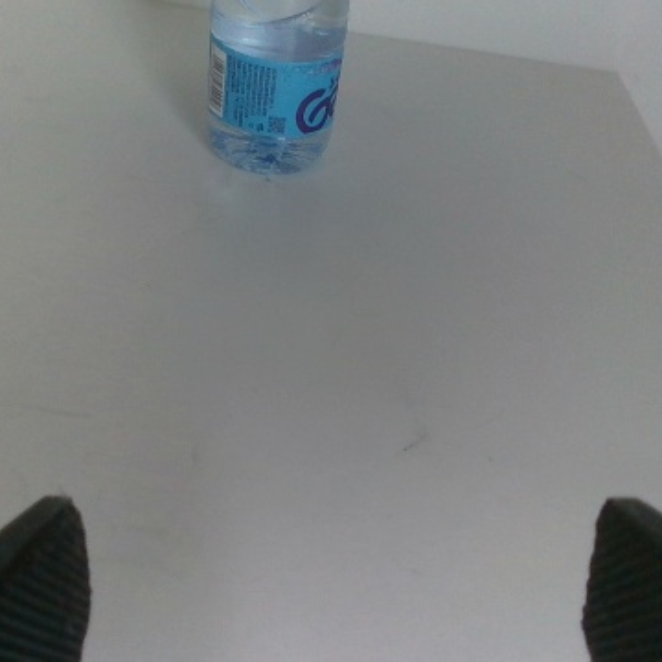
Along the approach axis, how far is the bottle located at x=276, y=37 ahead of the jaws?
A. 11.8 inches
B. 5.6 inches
A. 11.8 inches
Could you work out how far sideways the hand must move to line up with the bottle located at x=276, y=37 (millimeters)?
17 millimeters left
